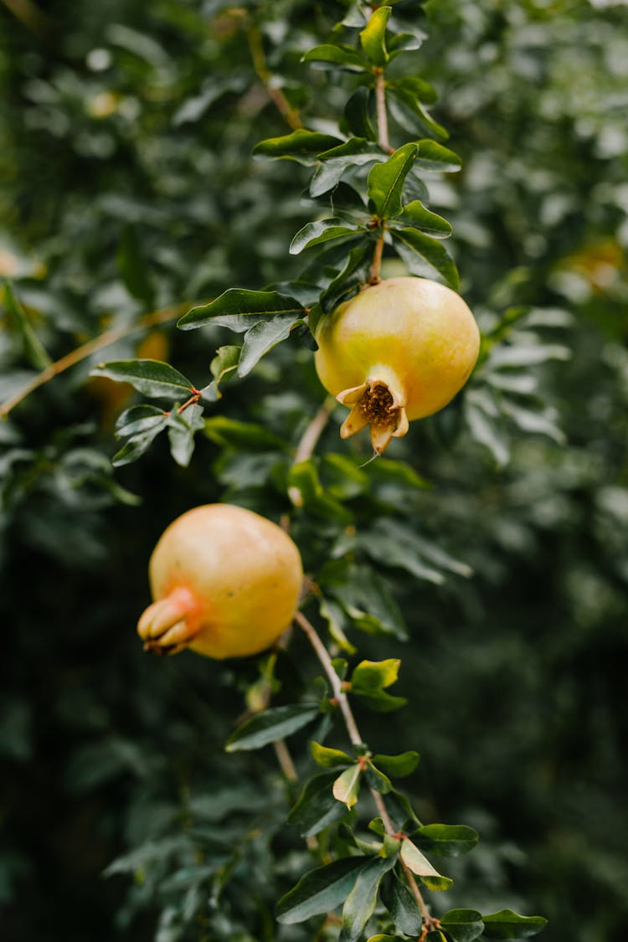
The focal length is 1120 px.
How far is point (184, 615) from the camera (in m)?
0.519
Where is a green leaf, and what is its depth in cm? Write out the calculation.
Position in the image: (241, 310)
Opposite edges: (180, 318), (297, 301)
Span in pixels = sqrt((297 - 180)^2 + (318 - 301)^2) = 118 px
Actual span: about 5.1 cm
Distance from the camera = focal length * actual span / span in pixels = 1120 * 5.1 / 118 = 48.4 cm
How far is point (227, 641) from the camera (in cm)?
53.3
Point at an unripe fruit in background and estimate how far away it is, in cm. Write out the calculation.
Position in the image: (395, 354)
Opposite edges: (341, 428), (460, 295)
Span in pixels = sqrt((460 - 341)^2 + (428 - 295)^2) = 178 px
Actual span: about 7.4 cm
Distance from the camera = focal length * actual span / span in pixels = 1120 * 7.4 / 178 = 46.6 cm
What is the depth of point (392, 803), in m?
0.500
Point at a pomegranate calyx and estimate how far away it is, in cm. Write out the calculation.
Position in the image: (375, 413)
Opposite edges: (345, 389), (401, 436)
Span in pixels = sqrt((401 - 345)^2 + (436 - 389)^2) = 73 px
Actual span: about 3.2 cm
Distance from the camera = focal length * actual span / span in pixels = 1120 * 3.2 / 73 = 49.1 cm
